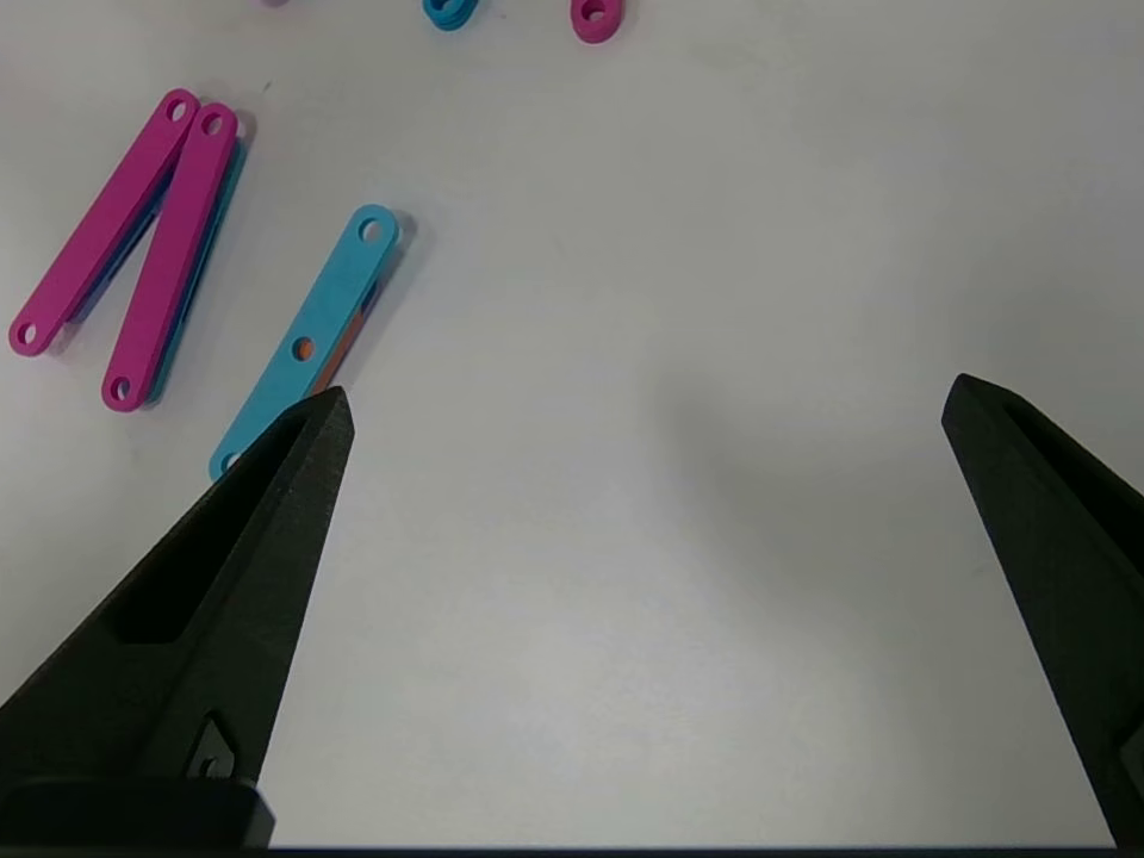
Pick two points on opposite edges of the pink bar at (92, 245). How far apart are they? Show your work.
Actual span ≈ 12.8 cm
Edges: (20, 353), (192, 96)
Span in the image = √((192 - 20)² + (353 - 96)²) = 309 px
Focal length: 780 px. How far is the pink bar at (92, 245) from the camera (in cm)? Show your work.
Depth = focal length · actual span / span in the image = 780 · 12.8 / 309 = 32.3 cm
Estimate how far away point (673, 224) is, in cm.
26.6
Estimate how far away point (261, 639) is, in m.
0.093
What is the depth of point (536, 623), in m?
0.257
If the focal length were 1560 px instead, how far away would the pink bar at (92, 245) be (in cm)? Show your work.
Depth = focal length · actual span / span in the image = 1560 · 12.8 / 309 = 64.6 cm
